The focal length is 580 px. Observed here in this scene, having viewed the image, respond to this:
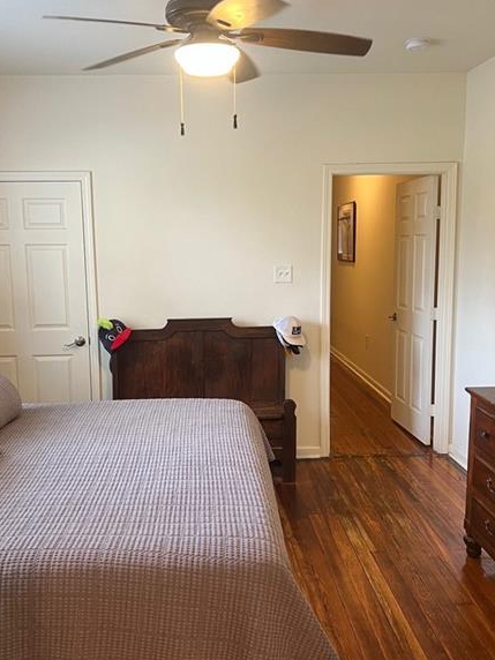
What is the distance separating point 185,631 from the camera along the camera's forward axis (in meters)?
1.58

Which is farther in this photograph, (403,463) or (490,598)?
(403,463)

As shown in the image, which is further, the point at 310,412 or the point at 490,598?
the point at 310,412

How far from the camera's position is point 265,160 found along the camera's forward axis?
13.0ft

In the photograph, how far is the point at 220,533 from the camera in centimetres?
170

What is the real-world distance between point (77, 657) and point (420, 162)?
11.9 ft

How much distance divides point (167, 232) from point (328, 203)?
1128 mm

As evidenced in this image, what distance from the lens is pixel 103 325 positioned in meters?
3.90

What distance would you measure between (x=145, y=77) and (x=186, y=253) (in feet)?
3.85

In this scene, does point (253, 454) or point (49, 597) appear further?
point (253, 454)

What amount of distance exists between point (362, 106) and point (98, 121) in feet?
5.84

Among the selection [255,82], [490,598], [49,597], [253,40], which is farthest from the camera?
[255,82]

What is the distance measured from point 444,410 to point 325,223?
161cm

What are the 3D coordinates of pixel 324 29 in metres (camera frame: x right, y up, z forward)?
(0.41, 1.58, 3.09)

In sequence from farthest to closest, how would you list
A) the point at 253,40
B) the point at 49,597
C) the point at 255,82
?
the point at 255,82
the point at 253,40
the point at 49,597

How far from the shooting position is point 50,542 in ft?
5.40

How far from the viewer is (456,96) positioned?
400cm

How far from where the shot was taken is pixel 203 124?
3.90 meters

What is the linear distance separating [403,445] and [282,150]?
2.39m

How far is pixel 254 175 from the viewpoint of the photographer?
3983mm

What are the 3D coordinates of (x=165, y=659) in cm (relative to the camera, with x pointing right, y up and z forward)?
(-22, -90, 158)

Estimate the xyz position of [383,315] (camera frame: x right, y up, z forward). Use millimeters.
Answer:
(1329, 141, 5739)

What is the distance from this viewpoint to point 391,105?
399 centimetres
